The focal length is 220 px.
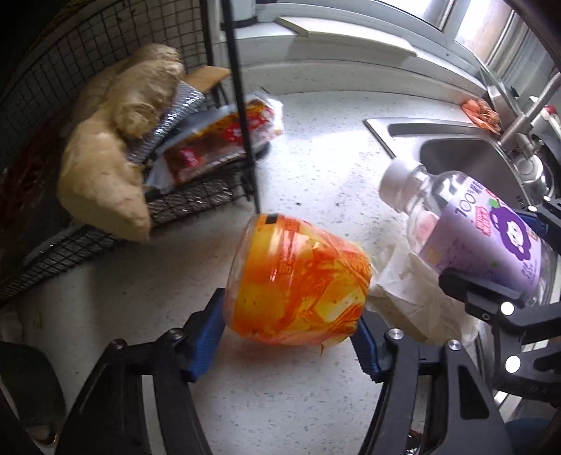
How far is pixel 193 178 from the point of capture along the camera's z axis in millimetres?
90

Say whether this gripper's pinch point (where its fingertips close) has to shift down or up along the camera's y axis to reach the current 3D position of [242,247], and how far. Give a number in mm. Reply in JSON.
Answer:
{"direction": "up", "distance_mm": 30}

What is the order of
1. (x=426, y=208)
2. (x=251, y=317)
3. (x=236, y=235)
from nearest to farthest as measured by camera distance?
1. (x=251, y=317)
2. (x=426, y=208)
3. (x=236, y=235)

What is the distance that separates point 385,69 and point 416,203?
0.743ft

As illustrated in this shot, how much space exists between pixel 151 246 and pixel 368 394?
18.0cm

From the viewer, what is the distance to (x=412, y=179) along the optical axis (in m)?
0.11

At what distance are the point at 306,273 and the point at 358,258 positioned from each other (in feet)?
0.09

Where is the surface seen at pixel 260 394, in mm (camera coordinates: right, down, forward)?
(-14, 95, 103)

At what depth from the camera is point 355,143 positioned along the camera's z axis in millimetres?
180

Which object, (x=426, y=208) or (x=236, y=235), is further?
(x=236, y=235)

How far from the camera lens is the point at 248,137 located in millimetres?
79

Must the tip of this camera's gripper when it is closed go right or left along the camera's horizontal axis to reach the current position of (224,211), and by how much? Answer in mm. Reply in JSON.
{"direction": "left", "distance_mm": 41}

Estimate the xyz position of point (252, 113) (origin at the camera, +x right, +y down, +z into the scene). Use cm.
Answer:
(-1.6, -6.5, 10.0)

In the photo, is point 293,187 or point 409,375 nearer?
point 409,375

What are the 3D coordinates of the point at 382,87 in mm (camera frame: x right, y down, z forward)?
(138, -207, 221)

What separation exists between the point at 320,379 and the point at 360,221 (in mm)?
112

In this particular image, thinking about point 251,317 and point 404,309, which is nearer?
point 251,317

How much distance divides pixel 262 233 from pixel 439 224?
87 mm

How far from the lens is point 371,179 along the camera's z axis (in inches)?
6.54

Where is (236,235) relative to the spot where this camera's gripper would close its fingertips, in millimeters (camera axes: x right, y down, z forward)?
(-31, -35, 7)

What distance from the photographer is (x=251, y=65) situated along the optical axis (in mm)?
157

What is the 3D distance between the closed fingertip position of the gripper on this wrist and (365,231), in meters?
0.07

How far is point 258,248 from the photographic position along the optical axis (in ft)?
0.27

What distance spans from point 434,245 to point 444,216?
16mm

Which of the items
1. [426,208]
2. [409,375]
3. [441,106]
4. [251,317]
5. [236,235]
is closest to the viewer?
[409,375]

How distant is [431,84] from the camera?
0.23 m

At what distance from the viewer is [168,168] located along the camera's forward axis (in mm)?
90
